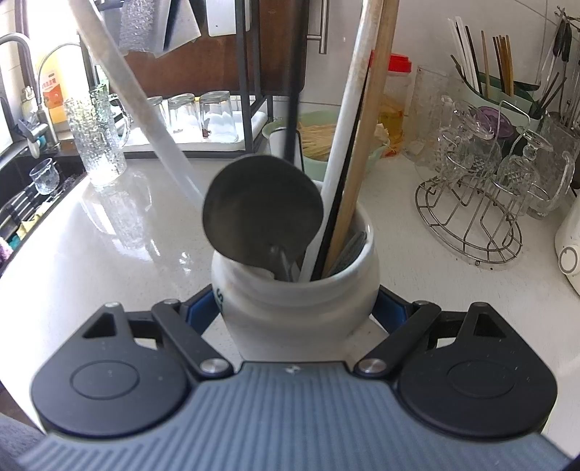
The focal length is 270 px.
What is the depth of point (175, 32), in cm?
27.9
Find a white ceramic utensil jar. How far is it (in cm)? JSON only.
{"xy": [274, 321], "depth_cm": 9.0}
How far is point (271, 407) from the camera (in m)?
0.043
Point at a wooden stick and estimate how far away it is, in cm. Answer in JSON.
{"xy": [347, 198], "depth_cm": 10.6}
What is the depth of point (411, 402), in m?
0.041
